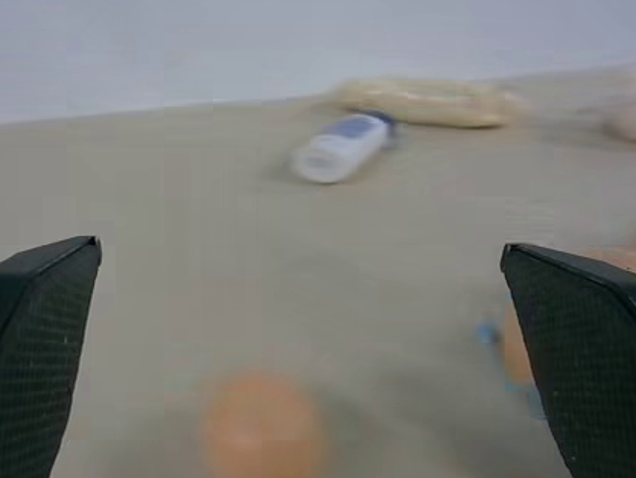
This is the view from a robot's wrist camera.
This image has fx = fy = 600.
**What distance separates the spot at pixel (574, 268) from the spot at pixel (559, 388)? Answer in centimetres. Return JSON.**
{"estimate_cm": 1.8}

**depth from camera for the spot at pixel (569, 416)
Answer in centimetres. Return JSON.**
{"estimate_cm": 8.7}

**Measure the spot at pixel (569, 416) to the spot at pixel (365, 165), straight line. Answer in centimetres. Return JSON.**
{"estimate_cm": 41.0}

**What is the distance between the camera and the spot at pixel (352, 134)? Answer in centimetres. Return JSON.**
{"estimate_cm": 47.3}

**Which of these two is further from the camera: the spot at pixel (559, 388), the spot at pixel (323, 172)? Return JSON.**
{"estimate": "spot at pixel (323, 172)"}

**From the camera, how far is the spot at pixel (69, 376)? Answer in centimetres. Return JSON.**
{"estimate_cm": 8.6}

**Which of the spot at pixel (365, 165) and the spot at pixel (574, 268) is at the greater distance from the camera? Return JSON.**
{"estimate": "spot at pixel (365, 165)"}

**How much is the distance from the spot at pixel (69, 376) to the spot at pixel (352, 134)? Answer in centimetres. Return JSON.**
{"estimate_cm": 40.5}

